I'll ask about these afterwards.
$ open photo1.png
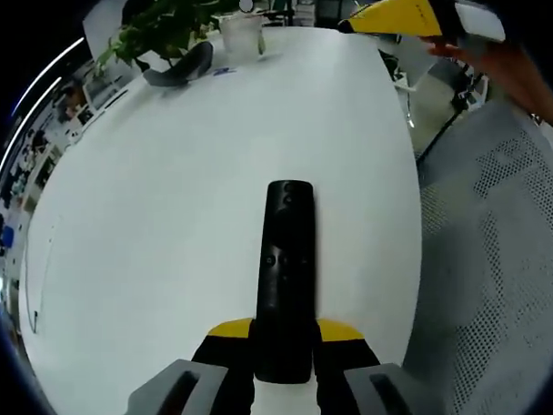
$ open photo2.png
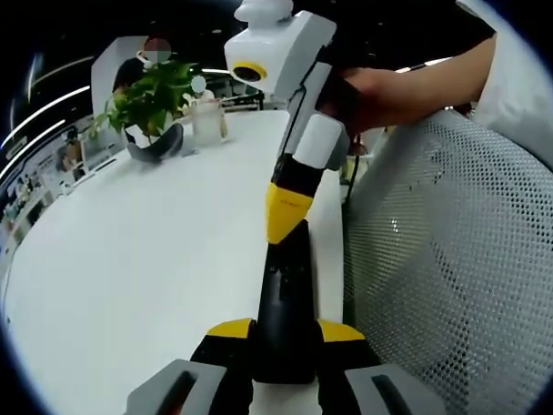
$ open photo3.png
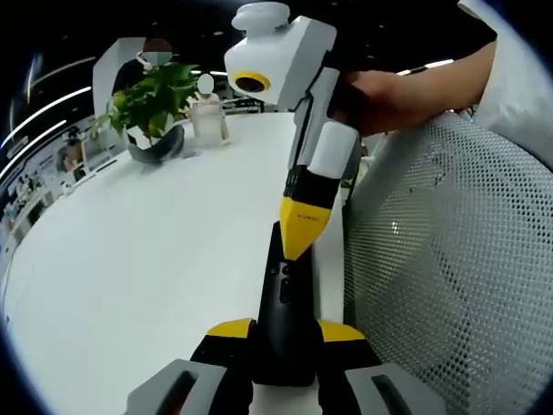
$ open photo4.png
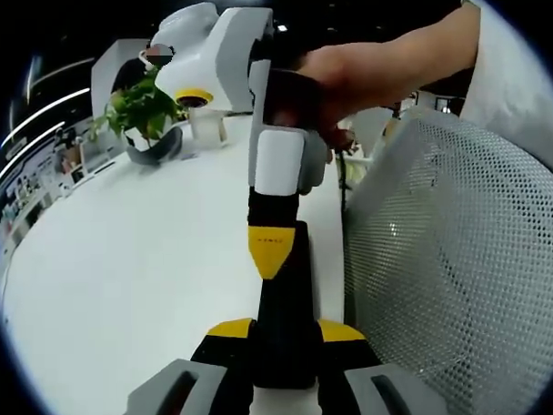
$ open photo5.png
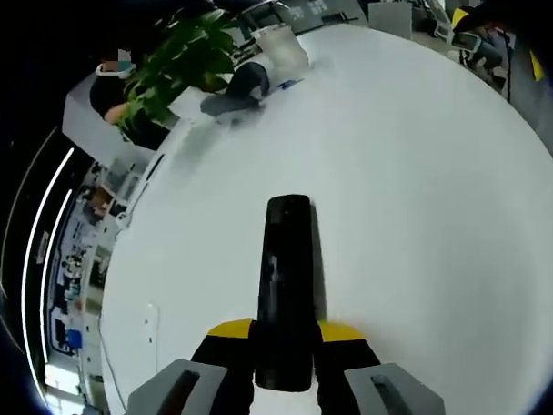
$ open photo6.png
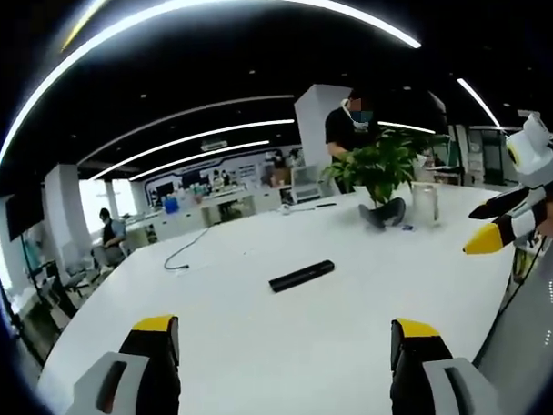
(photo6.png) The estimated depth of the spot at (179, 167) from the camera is 478 centimetres.
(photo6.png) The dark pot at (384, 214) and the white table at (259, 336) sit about 56 centimetres from each other.
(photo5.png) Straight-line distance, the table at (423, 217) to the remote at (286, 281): 11 centimetres.
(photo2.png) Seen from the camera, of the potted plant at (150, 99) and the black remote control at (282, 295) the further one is the potted plant.
